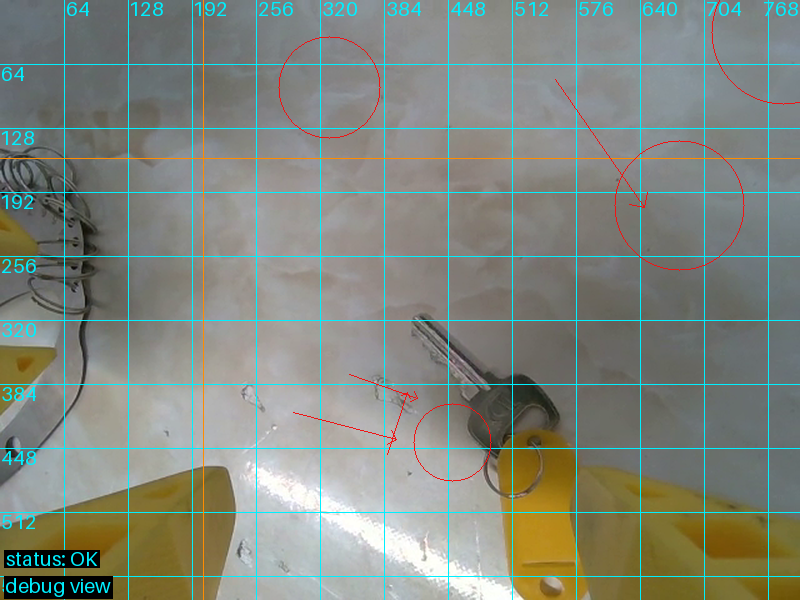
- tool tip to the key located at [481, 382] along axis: 5.4 cm.
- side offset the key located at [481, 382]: Right: 2.4 cm.
